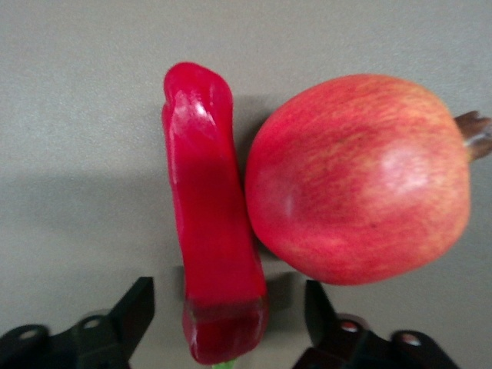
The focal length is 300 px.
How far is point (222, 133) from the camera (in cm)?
10.9
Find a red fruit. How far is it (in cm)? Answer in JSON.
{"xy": [357, 186], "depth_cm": 8.3}
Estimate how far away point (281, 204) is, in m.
0.094
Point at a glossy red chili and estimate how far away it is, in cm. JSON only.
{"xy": [226, 307], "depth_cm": 12.7}
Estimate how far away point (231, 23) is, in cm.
14.2
